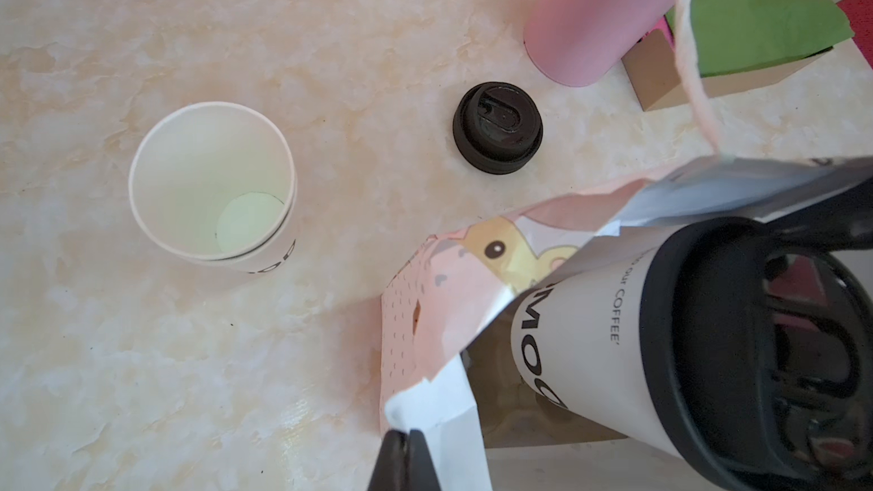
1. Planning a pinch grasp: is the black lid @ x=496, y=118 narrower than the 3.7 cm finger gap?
No.
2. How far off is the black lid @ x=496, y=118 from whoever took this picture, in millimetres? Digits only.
367
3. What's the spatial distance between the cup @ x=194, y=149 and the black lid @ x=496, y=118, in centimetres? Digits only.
26.1
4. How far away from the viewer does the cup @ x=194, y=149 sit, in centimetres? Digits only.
24.4
